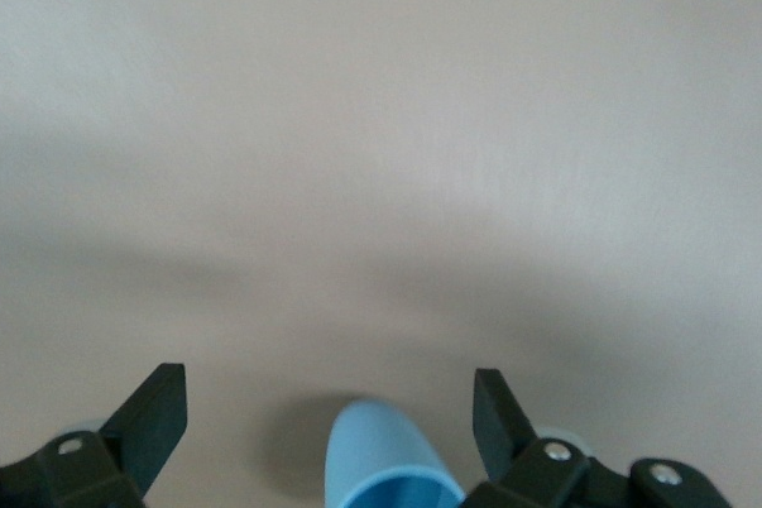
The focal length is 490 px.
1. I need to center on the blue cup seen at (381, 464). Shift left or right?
Confirmed: right.
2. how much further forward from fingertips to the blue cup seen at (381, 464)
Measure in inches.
That'd be 3.6 inches.
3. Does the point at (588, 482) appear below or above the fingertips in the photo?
In the photo, the point at (588, 482) is below the fingertips.
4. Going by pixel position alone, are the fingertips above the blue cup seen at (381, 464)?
Yes.
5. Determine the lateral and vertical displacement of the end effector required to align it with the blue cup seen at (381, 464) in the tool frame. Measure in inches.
Go 0.8 inches to the right and 3.3 inches down.
